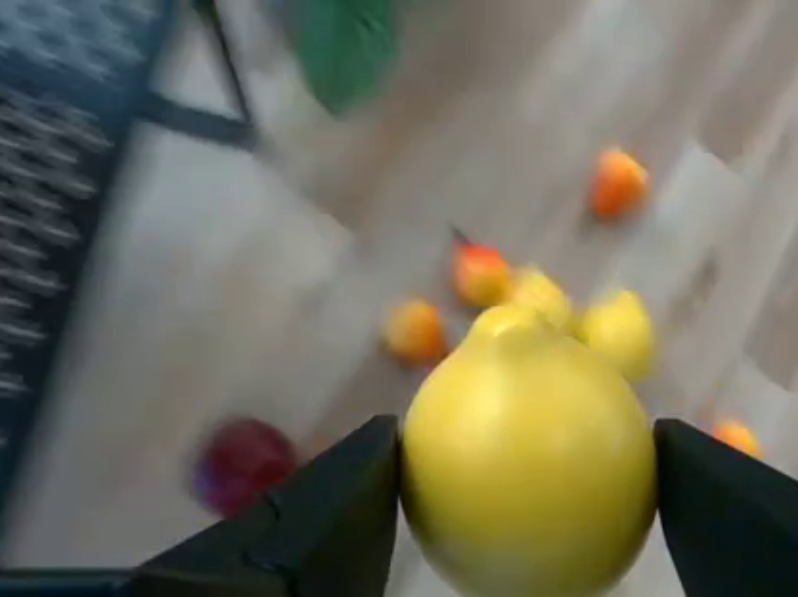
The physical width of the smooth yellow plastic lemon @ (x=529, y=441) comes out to 42 millimetres.
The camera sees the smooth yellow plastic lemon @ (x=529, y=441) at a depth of 87 millimetres.
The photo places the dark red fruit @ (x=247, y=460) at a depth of 276 millimetres.
